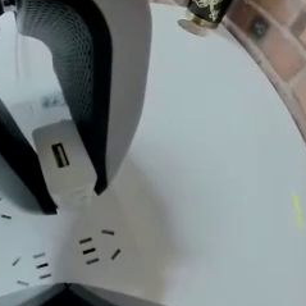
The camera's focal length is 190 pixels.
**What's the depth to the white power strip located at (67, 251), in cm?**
9.5

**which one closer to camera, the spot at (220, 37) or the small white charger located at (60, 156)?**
small white charger located at (60, 156)

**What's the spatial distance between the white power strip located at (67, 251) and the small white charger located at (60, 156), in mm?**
56

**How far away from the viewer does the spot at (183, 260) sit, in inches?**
5.5

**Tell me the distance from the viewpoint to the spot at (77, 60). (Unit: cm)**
10.2

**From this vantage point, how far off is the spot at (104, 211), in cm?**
11.7

